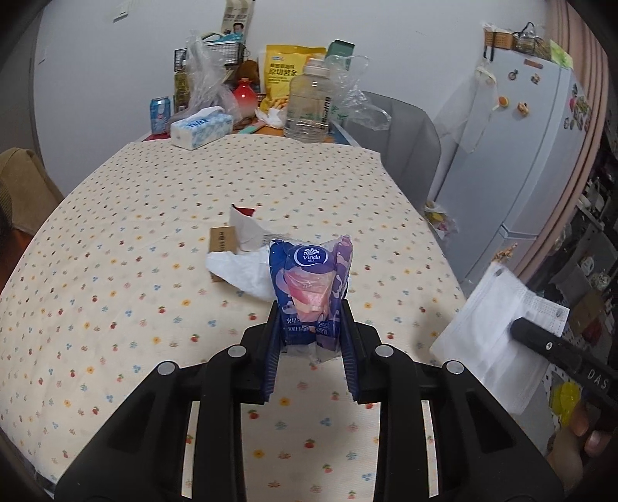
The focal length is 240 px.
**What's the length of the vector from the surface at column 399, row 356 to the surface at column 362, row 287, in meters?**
Around 0.173 meters.

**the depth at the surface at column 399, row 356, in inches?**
Around 2.9 inches.

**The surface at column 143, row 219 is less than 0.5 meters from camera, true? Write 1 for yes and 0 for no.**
1

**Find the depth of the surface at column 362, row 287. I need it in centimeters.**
Around 24.6 centimeters.

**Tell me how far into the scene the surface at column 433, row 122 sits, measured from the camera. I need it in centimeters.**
Around 96.8 centimeters.

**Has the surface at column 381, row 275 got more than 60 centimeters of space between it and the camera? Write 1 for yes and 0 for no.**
0

